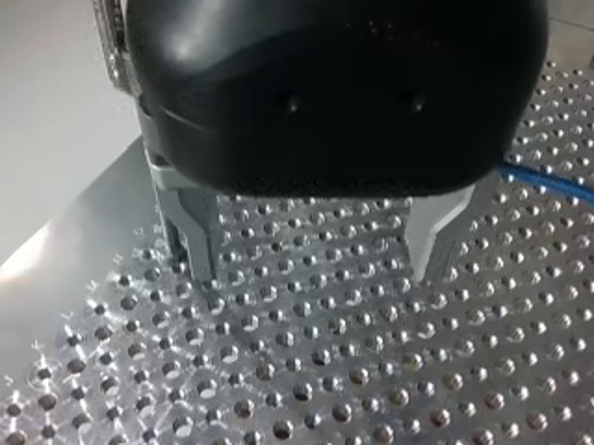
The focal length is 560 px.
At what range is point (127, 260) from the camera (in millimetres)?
304

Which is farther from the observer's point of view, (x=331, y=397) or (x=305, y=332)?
(x=305, y=332)

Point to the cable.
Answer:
(581, 191)

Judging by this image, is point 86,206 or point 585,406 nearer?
point 585,406

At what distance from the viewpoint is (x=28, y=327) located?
0.275 meters

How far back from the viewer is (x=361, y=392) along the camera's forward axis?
0.865 feet

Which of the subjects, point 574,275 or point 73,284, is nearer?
point 73,284

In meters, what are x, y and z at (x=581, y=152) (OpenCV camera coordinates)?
(0.187, -0.046, 0.382)

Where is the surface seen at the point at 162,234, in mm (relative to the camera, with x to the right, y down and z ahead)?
(-76, 7, 316)

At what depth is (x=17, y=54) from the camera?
1605 millimetres

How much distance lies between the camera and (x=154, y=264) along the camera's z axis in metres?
0.303

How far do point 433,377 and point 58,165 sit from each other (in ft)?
4.183

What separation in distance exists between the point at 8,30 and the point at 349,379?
178.8cm

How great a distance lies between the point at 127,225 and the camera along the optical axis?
319 mm

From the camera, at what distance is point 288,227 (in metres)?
0.325

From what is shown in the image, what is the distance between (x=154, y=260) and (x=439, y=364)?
15.7 centimetres

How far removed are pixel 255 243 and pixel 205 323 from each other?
0.057 meters

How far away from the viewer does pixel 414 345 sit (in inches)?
11.06
